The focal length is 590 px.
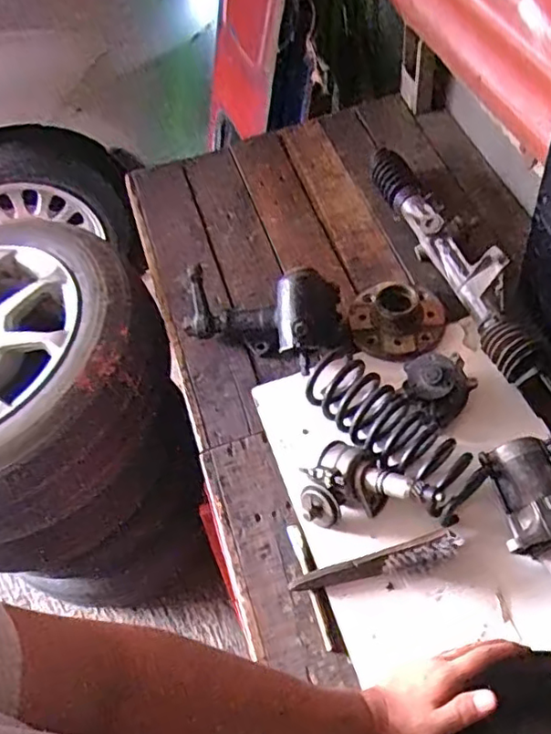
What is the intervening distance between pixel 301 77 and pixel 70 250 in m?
0.55

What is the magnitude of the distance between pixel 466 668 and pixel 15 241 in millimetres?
1001

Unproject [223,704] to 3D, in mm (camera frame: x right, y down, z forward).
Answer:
(-37, 233, 387)

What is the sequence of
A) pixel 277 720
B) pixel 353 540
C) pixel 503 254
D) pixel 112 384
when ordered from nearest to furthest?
pixel 277 720, pixel 353 540, pixel 503 254, pixel 112 384

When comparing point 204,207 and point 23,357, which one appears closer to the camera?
point 23,357

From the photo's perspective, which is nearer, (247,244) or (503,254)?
(503,254)

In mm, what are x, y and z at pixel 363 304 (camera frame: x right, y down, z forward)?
(135, -92, 915)

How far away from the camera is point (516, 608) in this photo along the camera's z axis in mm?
650

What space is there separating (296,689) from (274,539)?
0.34 meters

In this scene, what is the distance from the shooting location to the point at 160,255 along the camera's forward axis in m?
1.09

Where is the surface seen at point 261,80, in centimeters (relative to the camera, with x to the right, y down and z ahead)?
(-2.8, -69.2, 159.1)

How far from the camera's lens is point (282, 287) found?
0.85 m

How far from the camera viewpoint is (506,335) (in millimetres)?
814

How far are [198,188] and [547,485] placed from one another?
2.571ft

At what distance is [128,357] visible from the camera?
37.13 inches

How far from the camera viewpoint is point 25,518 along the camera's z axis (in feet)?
2.89

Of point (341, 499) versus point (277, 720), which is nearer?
point (277, 720)

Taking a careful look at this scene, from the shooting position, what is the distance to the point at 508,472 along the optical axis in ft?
2.27

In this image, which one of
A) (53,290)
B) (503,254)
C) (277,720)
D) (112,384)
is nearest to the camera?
(277,720)

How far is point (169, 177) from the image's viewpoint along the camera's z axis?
44.32 inches

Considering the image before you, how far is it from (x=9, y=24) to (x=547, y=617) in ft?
5.26

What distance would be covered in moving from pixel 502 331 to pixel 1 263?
0.84 meters

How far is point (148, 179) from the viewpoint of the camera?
1125 mm
